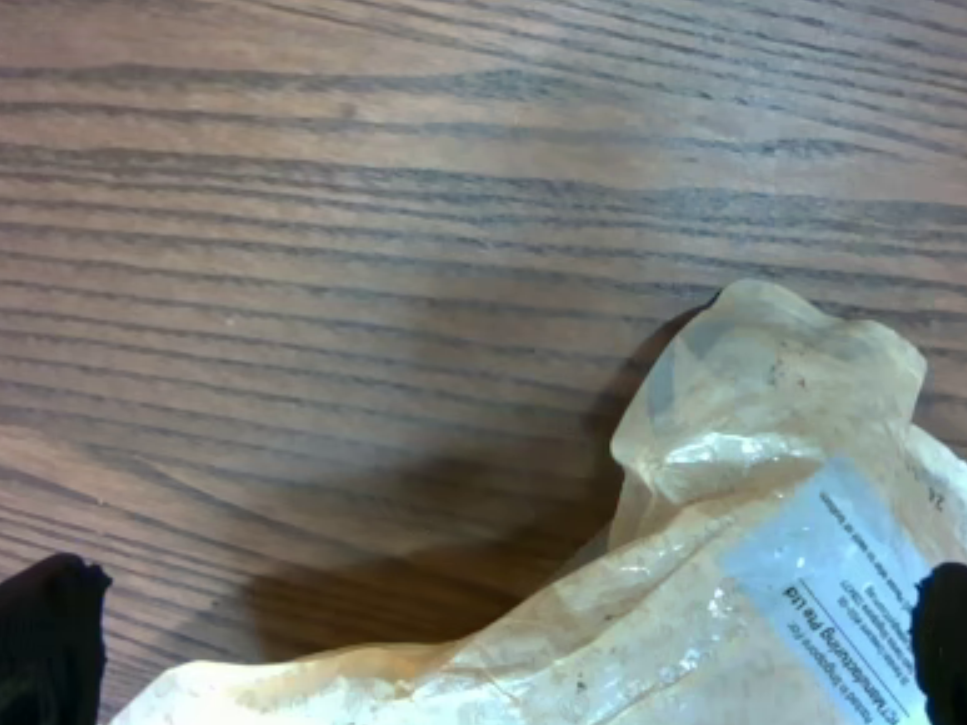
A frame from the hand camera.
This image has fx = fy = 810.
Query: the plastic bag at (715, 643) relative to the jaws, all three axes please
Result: That's 3.5 cm to the right, 4.9 cm down and 3.9 cm forward.
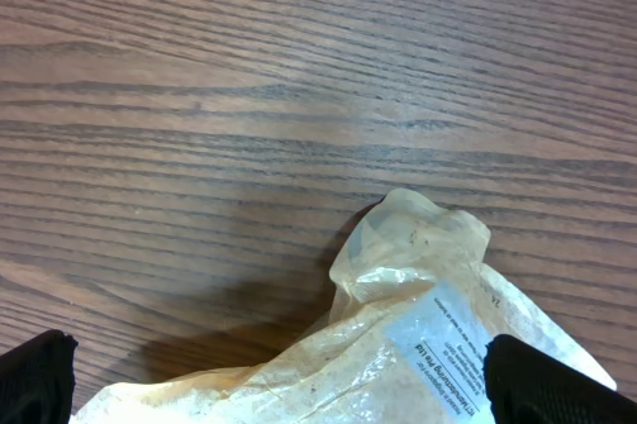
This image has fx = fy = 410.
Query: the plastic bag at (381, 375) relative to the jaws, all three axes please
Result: That's 3.4 cm to the right, 4.9 cm down and 3.9 cm forward.
